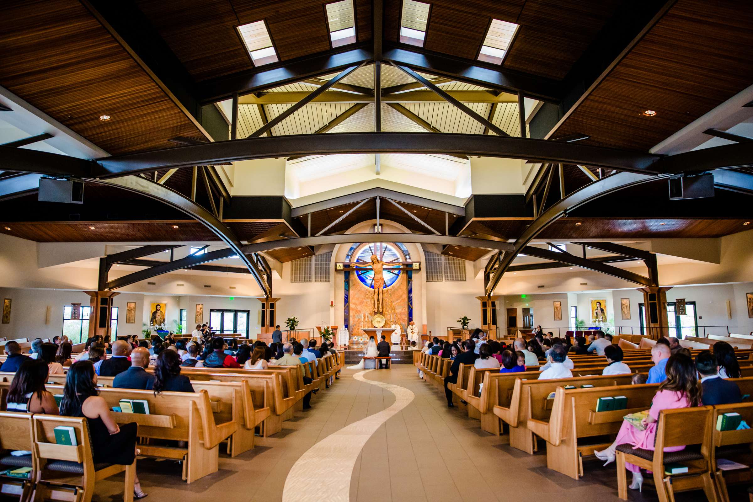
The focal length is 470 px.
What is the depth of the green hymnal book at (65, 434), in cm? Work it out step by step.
Edges: (54, 435), (76, 435)
Physical span ≈ 14.3 cm
Apparent span = 76 - 54 = 22 px
Distance = focal length × physical span / apparent span = 470 × 14.3 / 22 = 305.5 cm
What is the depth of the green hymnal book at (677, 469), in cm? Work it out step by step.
Edges: (664, 469), (688, 468)
Physical span ≈ 16.1 cm
Apparent span = √((688 - 664)² + (469 - 468)²) = 24 px
Distance = focal length × physical span / apparent span = 470 × 16.1 / 24 = 315.3 cm
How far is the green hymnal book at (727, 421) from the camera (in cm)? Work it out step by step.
Edges: (717, 420), (741, 420)
Physical span ≈ 17.5 cm
Apparent span = 741 - 717 = 24 px
Distance = focal length × physical span / apparent span = 470 × 17.5 / 24 = 342.7 cm
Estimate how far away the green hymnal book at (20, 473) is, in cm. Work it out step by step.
Edges: (6, 471), (31, 473)
Physical span ≈ 17.9 cm
Apparent span = √((31 - 6)² + (473 - 471)²) = 25 px
Distance = focal length × physical span / apparent span = 470 × 17.9 / 25 = 336.5 cm
